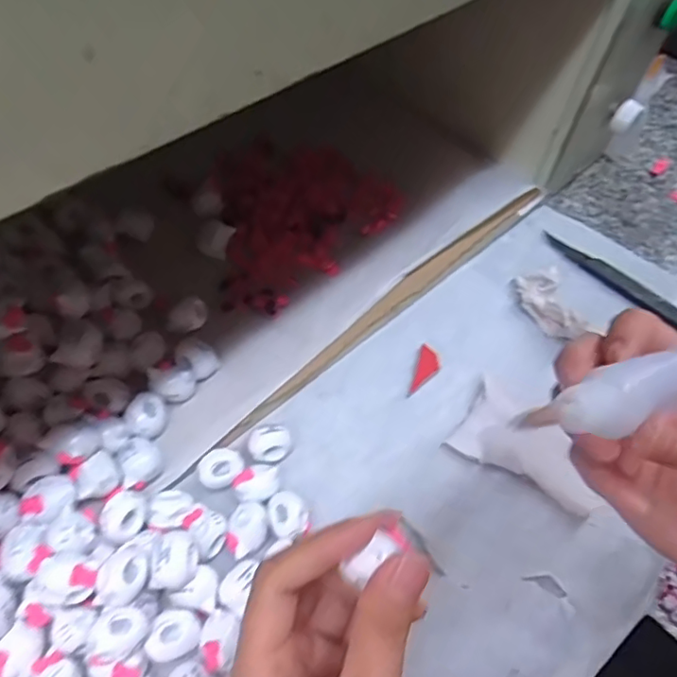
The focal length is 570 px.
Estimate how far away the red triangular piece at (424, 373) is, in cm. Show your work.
Edge pixels: (425, 343), (411, 395)
Actual span ≈ 3.5 cm
Span in pixels = sqrt((425 - 411)^2 + (395 - 343)^2) = 54 px
Distance from the camera = focal length * actual span / span in pixels = 570 * 3.5 / 54 = 36.9 cm
